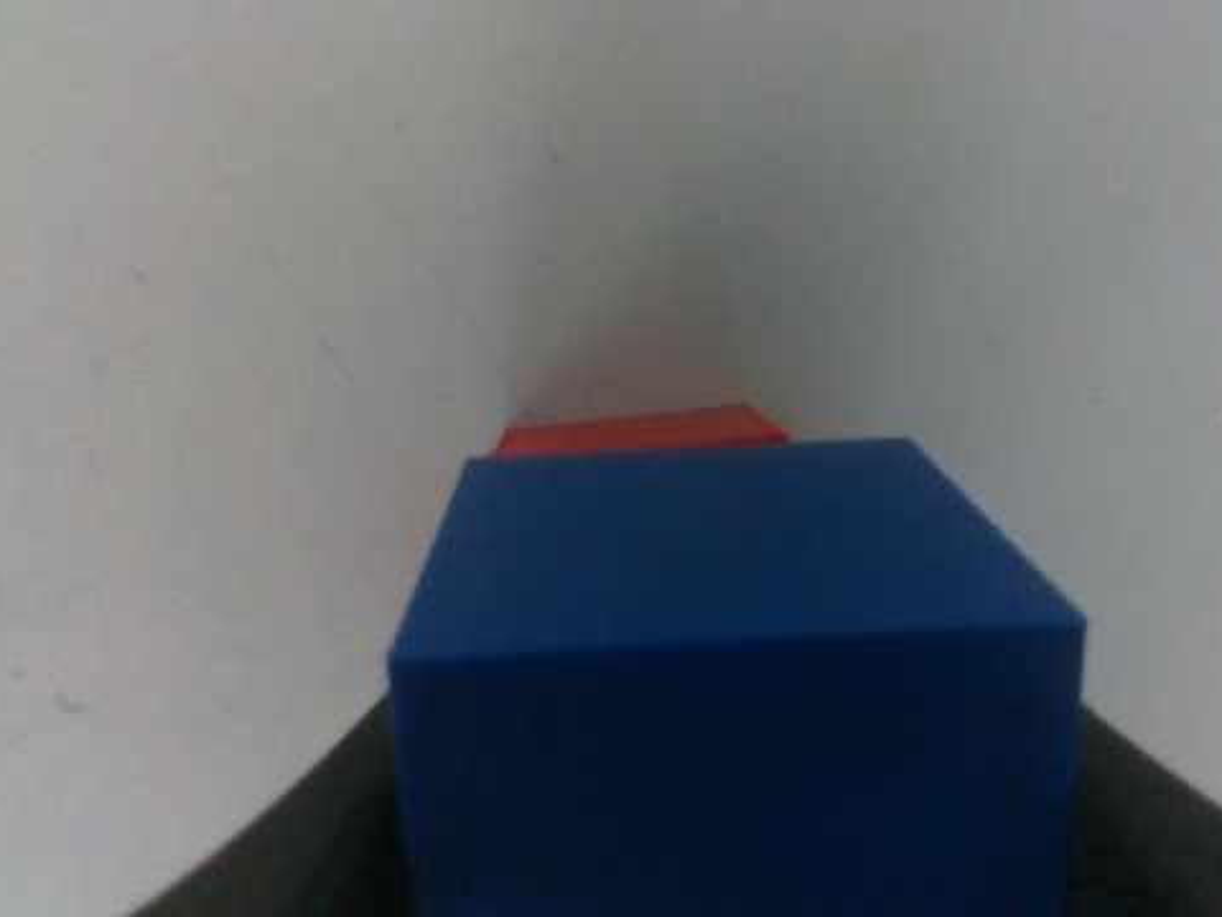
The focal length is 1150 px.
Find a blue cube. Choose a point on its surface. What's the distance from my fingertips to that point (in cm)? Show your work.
Where the fingertips would meet: pixel (717, 759), depth ≈ 11.9 cm
Blue cube: pixel (739, 648), depth ≈ 8.9 cm
Ahead = object depth - fingertip depth = 8.9 - 11.9 = -3.0 cm
Right of the fingertips ≈ 0.1 cm
Down from the fingertips ≈ -1.6 cm
Straight-line distance = √(ahead² + right² + down²) = √((-3.0)² + 0.1² + (-1.6)²) = 3.4 cm
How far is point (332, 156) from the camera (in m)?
0.217
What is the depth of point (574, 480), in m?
0.147
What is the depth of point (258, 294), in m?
0.219
